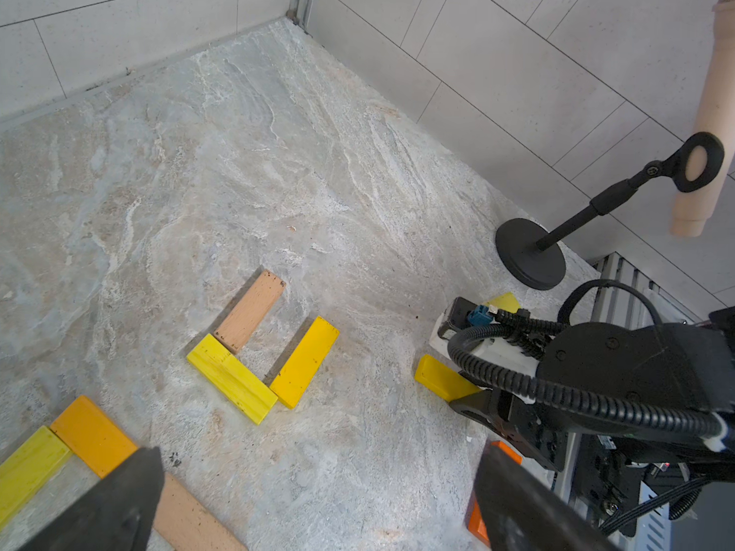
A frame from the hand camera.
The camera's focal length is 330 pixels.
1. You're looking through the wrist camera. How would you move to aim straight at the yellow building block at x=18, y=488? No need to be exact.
Slide 214 mm left and 148 mm down.
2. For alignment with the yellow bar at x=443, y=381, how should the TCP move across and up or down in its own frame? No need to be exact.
It's 139 mm right and 186 mm down in the gripper's frame.
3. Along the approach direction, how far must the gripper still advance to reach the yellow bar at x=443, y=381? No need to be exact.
I'd say 216 mm.
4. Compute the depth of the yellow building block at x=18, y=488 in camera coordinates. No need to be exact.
Estimated at 235 mm.
